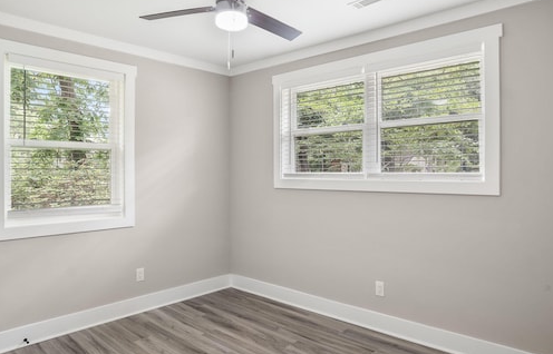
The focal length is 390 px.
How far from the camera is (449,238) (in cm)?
292

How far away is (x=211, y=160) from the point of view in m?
4.45

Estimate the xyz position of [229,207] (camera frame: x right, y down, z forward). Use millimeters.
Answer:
(-564, 365, 4635)

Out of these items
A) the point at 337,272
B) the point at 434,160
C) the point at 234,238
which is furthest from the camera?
the point at 234,238

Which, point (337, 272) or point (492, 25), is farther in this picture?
point (337, 272)

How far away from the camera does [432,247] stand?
3.01 m

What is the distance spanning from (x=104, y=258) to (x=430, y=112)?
311cm

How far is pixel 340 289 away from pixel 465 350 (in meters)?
1.12

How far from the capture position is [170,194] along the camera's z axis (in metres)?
4.06

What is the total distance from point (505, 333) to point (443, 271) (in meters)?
0.56

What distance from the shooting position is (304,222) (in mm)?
3884

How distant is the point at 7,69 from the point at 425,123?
330 centimetres

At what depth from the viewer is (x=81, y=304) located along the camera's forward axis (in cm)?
342

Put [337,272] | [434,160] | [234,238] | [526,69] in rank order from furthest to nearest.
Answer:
1. [234,238]
2. [337,272]
3. [434,160]
4. [526,69]

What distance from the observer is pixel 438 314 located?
2.97 meters

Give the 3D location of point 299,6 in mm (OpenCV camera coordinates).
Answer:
(167, -1247, 2816)

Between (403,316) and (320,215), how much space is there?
115cm

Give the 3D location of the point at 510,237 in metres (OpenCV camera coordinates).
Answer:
(1.60, 0.42, 2.64)

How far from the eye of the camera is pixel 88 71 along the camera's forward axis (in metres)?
3.46

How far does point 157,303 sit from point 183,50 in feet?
8.37

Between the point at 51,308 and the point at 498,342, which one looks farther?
the point at 51,308

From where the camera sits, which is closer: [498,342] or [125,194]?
[498,342]

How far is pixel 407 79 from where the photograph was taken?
10.5 feet
